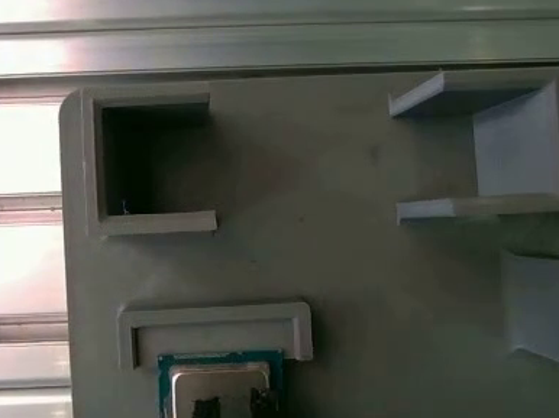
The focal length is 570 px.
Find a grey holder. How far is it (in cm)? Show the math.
Location: (517, 114)
Edges: (476, 74), (486, 214)
Size in the image = √((486 − 476)² + (214 − 74)²) = 140 px
Actual size ≈ 3.7 cm
Depth = focal length × actual size ÷ size in the image = 570 × 3.7 ÷ 140 = 15.1 cm
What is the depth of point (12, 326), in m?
0.192
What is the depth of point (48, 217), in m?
0.193
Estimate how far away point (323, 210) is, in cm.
18.5
